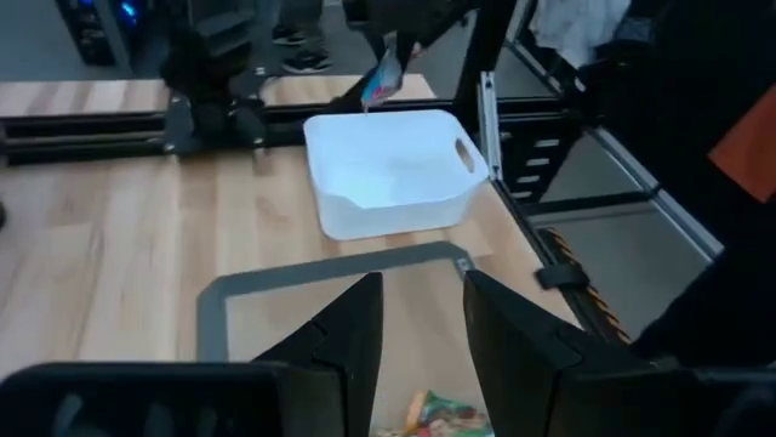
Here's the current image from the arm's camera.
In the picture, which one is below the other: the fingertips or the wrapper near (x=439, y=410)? the wrapper near (x=439, y=410)
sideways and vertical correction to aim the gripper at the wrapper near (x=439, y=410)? right 3 centimeters; down 20 centimeters
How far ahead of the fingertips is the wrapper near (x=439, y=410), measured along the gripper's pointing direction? 16 centimeters
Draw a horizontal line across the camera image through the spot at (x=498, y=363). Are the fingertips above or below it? above
